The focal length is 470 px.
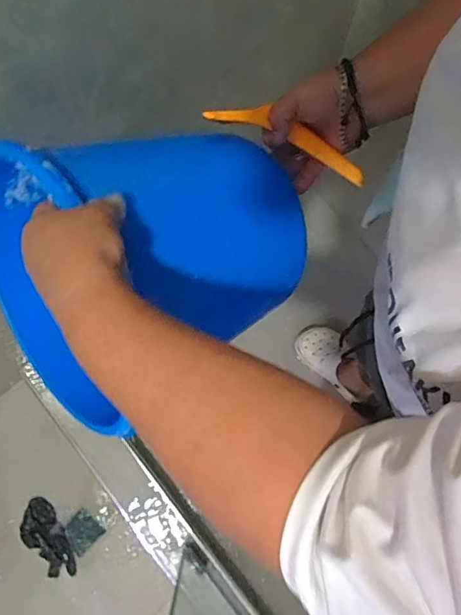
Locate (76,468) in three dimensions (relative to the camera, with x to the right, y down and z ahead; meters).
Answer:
(-0.370, 0.387, 1.132)

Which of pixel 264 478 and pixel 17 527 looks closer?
pixel 264 478

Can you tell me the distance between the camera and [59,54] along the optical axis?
0.437m

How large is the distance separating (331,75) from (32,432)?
3.338 feet

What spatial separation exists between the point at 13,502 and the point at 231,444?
41.94 inches

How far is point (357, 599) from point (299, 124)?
1.273 ft

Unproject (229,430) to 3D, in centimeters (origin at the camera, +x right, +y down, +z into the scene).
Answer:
(-0.1, 5.7, 21.8)

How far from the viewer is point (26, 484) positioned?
1093mm

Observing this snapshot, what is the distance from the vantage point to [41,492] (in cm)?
109.6

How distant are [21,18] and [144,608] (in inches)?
43.68

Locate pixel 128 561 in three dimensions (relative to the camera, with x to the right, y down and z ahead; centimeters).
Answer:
(-22.9, 56.8, 105.5)

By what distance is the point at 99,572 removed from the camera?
3.402 feet

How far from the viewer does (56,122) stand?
508mm

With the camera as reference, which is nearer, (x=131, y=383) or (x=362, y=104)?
(x=131, y=383)

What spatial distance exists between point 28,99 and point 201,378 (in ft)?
1.248

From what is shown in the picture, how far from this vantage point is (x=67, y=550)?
3.381 feet

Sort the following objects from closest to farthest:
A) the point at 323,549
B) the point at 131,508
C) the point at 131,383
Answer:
the point at 323,549 → the point at 131,383 → the point at 131,508

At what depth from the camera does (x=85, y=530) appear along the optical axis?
1.039m

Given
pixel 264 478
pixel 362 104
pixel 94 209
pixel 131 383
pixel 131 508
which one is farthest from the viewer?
pixel 131 508

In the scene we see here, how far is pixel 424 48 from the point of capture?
1.269 feet

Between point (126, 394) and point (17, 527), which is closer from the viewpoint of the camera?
point (126, 394)

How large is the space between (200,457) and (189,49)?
518 mm

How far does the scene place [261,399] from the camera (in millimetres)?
227
